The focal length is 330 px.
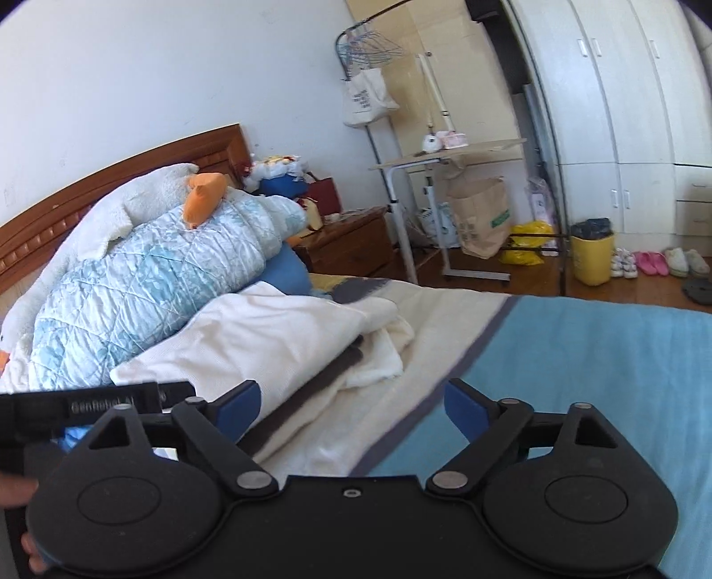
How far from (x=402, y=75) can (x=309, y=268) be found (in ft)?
4.659

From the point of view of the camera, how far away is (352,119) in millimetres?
1607

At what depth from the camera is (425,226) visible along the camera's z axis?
1.663 metres

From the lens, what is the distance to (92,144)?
792 millimetres

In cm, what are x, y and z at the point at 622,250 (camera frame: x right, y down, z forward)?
(132.1, -29.2, 119.5)

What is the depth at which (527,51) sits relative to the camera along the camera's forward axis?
3.277 ft

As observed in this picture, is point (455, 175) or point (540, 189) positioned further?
point (455, 175)

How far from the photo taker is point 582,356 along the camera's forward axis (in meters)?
0.401

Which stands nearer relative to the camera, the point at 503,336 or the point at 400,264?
the point at 503,336

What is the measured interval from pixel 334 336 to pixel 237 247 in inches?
11.92

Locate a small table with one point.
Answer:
[445,156]

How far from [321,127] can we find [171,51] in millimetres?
868

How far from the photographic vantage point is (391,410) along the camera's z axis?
0.458 meters

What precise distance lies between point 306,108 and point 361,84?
324 millimetres

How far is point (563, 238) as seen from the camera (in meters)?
1.350

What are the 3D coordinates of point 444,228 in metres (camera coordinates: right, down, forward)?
(0.474, -0.417, 1.616)

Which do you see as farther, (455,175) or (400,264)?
(455,175)

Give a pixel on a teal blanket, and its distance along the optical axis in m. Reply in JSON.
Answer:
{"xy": [579, 356], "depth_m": 0.406}

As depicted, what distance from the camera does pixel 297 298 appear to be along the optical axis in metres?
0.542
